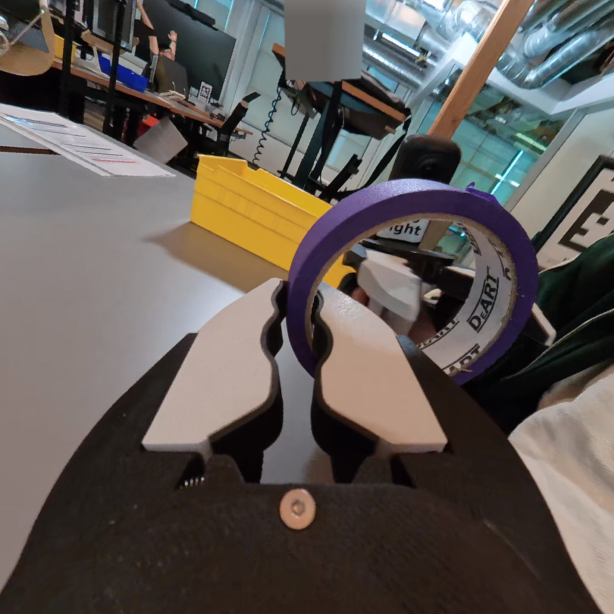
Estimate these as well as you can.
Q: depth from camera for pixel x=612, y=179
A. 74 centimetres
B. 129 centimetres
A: A. 74 centimetres
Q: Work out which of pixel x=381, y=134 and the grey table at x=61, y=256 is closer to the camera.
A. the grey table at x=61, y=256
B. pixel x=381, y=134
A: A. the grey table at x=61, y=256
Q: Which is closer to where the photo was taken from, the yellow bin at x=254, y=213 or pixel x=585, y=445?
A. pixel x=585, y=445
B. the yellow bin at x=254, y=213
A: A. pixel x=585, y=445
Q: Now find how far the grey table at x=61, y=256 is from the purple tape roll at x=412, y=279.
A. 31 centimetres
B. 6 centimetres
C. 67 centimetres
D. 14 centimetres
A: A. 31 centimetres
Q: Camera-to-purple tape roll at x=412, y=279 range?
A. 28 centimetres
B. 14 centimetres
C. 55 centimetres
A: B. 14 centimetres
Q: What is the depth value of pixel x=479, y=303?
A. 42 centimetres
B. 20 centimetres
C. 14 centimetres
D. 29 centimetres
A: C. 14 centimetres
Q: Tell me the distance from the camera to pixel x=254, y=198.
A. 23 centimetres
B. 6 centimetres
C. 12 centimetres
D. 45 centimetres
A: D. 45 centimetres
